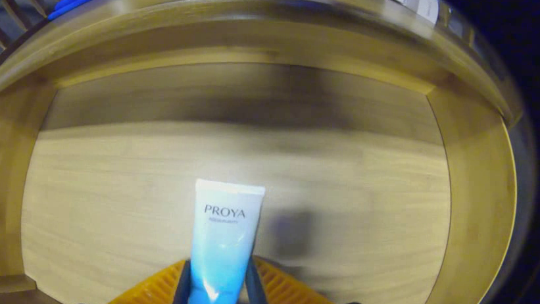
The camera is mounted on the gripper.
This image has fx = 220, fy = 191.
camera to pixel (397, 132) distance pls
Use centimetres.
20.6 cm
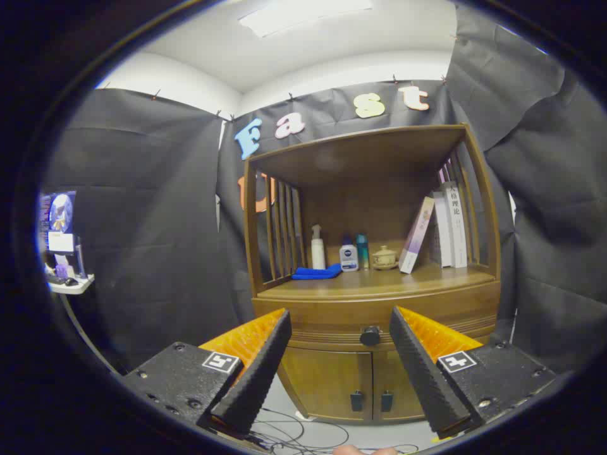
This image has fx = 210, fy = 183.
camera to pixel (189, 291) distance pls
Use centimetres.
99.1 cm
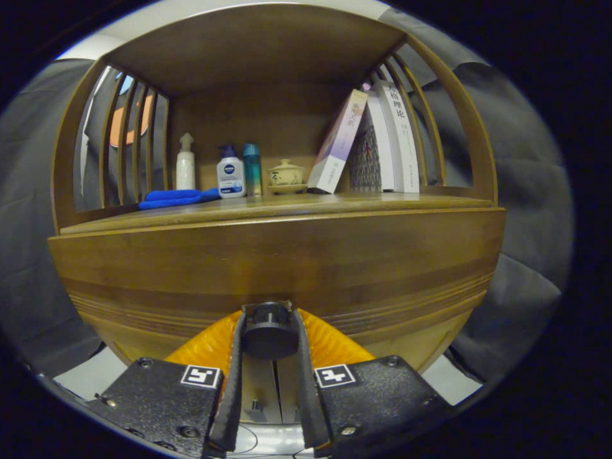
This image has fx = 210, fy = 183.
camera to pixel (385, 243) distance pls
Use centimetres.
13.8 cm
